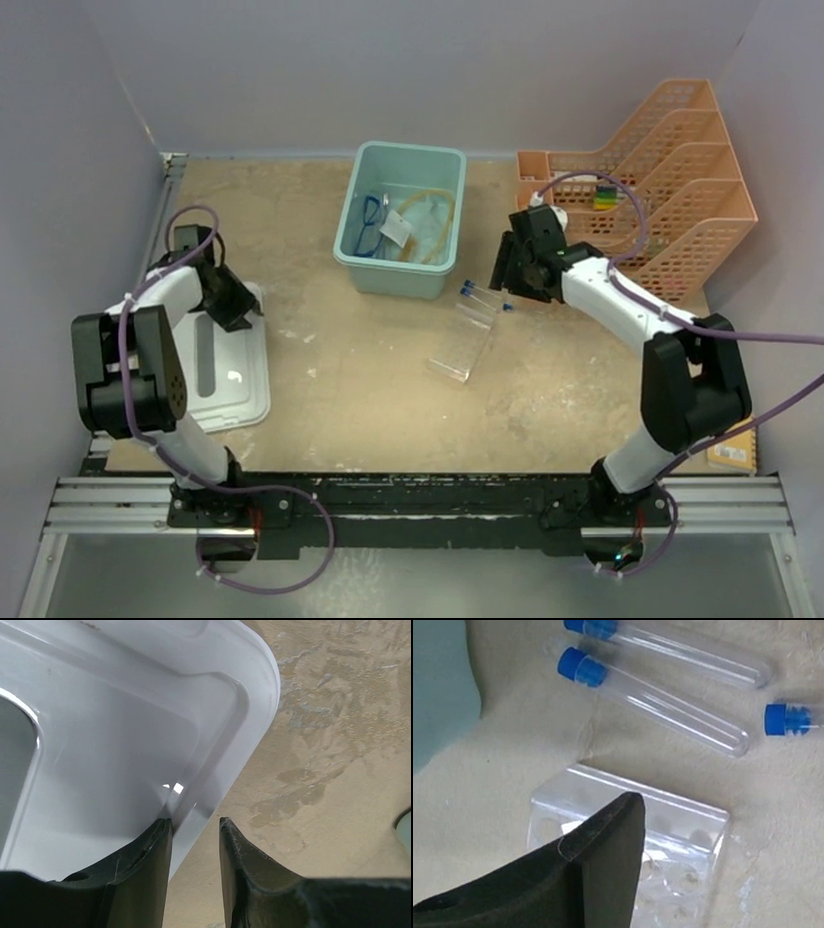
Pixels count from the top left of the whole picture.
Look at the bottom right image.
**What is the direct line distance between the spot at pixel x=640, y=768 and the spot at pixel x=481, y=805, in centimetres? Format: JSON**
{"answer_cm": 8.6}

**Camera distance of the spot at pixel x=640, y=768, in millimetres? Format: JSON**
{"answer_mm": 243}

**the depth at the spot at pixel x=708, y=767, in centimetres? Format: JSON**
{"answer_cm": 22.9}

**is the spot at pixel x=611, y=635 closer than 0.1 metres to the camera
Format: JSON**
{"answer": false}

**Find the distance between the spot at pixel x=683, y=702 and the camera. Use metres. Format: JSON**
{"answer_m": 0.224}

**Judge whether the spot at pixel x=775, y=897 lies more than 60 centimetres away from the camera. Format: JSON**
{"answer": false}

